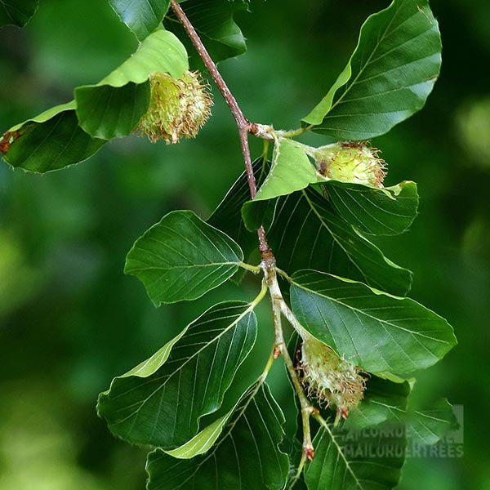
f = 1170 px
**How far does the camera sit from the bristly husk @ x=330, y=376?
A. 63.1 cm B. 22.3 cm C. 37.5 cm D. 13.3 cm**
C

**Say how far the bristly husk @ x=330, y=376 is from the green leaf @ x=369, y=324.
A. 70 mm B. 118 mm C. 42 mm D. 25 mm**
D

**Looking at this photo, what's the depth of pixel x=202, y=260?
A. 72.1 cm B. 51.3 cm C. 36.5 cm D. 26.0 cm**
C

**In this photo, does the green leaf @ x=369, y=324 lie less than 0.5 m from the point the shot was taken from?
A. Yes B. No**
A

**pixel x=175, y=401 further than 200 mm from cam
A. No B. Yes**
B

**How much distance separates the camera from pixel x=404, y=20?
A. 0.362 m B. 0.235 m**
A

